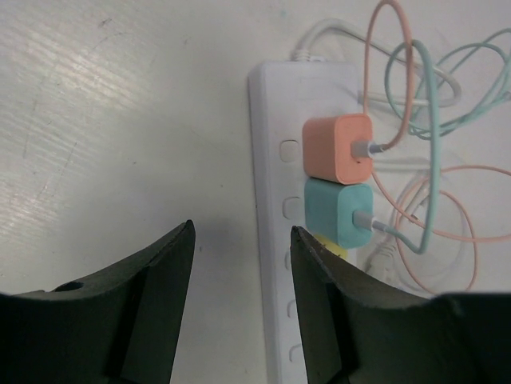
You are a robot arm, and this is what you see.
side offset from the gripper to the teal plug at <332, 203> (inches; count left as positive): -2
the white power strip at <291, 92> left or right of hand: right
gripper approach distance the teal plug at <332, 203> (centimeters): 4
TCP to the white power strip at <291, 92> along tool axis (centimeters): 11
